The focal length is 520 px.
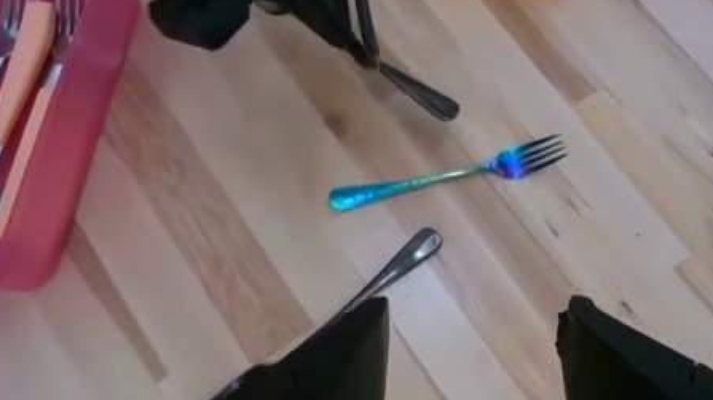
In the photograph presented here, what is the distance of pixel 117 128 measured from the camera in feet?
1.30

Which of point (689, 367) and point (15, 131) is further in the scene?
point (15, 131)

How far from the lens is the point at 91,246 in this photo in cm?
36.3

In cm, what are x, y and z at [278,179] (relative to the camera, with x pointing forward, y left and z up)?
(38.1, 5.5, 1.4)

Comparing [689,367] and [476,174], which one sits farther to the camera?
[476,174]

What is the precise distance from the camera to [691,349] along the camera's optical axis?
335 mm

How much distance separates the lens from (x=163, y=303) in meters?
0.35

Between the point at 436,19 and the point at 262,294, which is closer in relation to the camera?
the point at 262,294

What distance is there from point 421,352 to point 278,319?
0.10 meters

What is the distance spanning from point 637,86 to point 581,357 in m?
0.40

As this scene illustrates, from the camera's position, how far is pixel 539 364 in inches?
13.09

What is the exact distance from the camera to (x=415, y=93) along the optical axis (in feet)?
1.33

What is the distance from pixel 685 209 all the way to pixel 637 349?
0.37 m

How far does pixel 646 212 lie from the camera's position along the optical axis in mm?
373

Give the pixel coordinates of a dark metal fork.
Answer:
(404, 83)

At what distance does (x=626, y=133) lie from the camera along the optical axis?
398 millimetres

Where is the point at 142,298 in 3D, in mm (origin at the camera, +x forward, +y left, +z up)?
(350, 137, -65)

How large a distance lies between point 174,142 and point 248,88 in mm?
67
